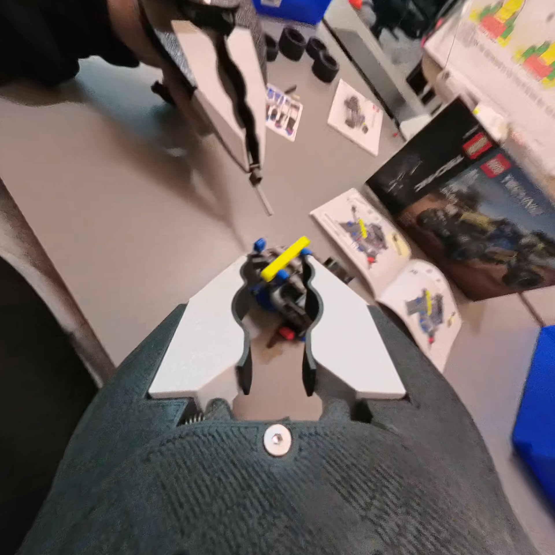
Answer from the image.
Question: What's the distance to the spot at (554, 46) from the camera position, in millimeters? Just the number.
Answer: 310

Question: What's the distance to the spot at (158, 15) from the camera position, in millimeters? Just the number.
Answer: 151

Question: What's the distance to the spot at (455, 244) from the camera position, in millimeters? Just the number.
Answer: 326

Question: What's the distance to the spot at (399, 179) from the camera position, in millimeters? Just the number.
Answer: 320

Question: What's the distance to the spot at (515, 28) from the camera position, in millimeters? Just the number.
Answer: 323

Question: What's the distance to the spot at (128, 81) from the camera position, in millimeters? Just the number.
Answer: 248

